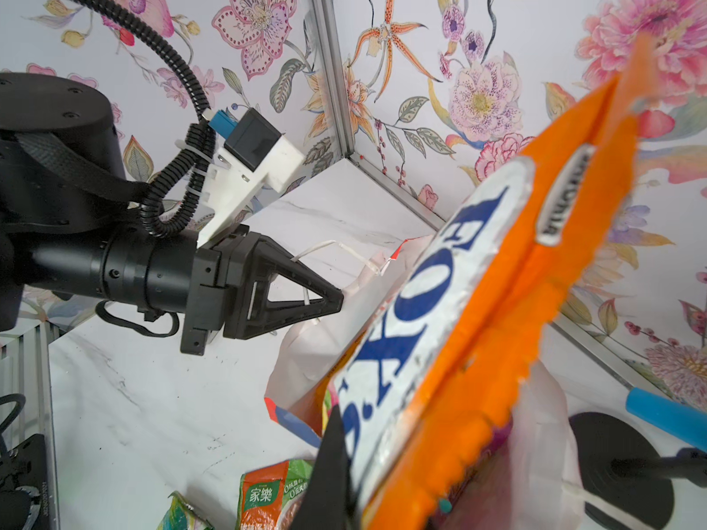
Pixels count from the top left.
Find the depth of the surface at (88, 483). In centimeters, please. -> It's roughly 44.3 centimeters from the lens.
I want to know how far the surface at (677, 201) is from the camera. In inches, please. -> Maybe 11.7 inches.
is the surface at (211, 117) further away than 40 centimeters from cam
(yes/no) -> No.
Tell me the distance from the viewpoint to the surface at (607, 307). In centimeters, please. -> About 42.3 centimeters from the camera.
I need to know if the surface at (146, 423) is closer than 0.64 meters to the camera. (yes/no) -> Yes.
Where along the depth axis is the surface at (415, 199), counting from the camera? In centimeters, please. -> Around 66.1 centimeters.
